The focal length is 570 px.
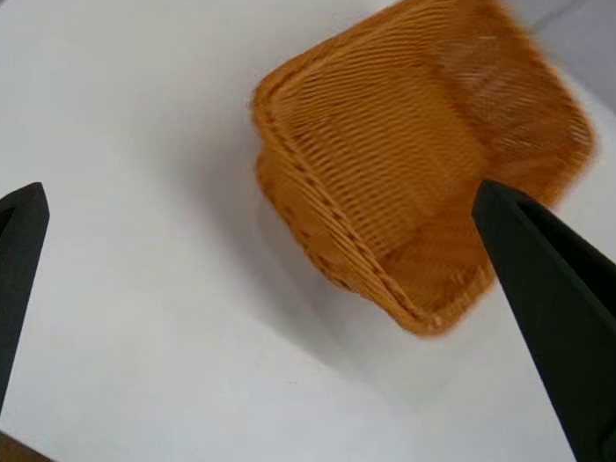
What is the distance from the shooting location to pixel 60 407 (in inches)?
12.41

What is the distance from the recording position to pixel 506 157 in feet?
1.860

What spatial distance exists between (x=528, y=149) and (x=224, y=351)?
349mm

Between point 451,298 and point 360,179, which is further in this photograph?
point 360,179

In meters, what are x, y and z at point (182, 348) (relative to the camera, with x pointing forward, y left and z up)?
(0.364, 0.083, -0.077)

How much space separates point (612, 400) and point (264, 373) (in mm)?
321

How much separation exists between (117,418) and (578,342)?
0.982 feet

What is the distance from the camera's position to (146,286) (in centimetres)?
36.4

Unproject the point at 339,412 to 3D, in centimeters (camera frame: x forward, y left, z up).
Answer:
(41.3, -2.1, -12.9)

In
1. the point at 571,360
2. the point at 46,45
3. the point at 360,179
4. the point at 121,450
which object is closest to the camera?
the point at 571,360

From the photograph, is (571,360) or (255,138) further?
(255,138)

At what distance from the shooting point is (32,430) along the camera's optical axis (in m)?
0.304

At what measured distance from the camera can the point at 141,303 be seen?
35.9 centimetres

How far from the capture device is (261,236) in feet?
1.383

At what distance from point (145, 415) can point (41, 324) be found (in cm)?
8.5

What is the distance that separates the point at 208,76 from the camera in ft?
1.439

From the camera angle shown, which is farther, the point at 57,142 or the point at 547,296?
the point at 57,142

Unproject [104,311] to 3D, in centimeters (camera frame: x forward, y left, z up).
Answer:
(34.4, 12.9, -5.1)

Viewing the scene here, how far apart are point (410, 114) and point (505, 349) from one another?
22.3cm

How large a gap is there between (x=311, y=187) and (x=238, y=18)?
0.206m

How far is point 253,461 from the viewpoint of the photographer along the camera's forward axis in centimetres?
36.8

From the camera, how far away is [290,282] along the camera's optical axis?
42.3 cm

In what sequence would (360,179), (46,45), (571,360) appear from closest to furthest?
(571,360) → (46,45) → (360,179)
